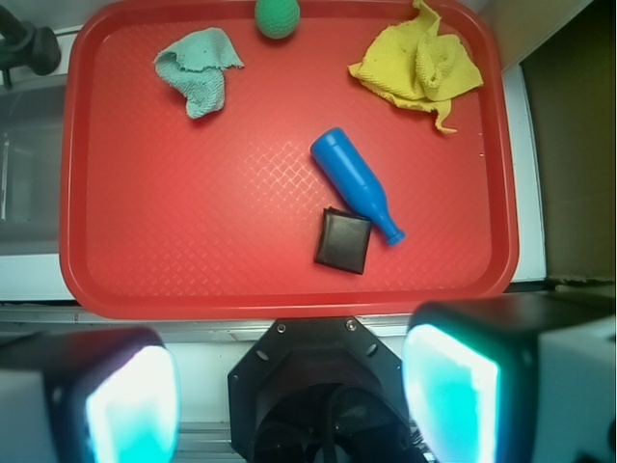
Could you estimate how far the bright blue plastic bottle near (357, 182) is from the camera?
Approximately 26.5 centimetres.

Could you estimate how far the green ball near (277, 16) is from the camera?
Approximately 26.7 centimetres.

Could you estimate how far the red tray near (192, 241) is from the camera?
Approximately 28.2 centimetres.

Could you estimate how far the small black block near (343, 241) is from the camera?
Approximately 26.5 centimetres.

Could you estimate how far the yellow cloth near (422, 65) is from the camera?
Approximately 27.2 centimetres.

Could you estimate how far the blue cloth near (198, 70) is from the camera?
Approximately 26.4 centimetres.

